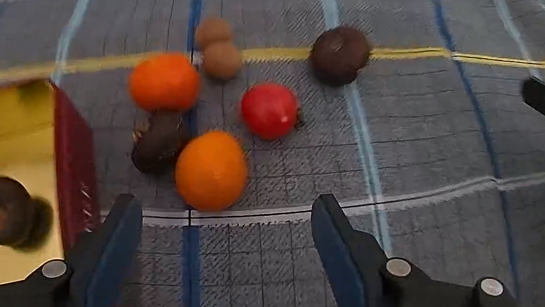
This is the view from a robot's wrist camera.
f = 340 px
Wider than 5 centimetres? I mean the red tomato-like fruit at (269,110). no
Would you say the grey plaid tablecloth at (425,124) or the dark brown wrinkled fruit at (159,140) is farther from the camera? the grey plaid tablecloth
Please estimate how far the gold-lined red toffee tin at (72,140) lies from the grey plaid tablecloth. 21.5 centimetres
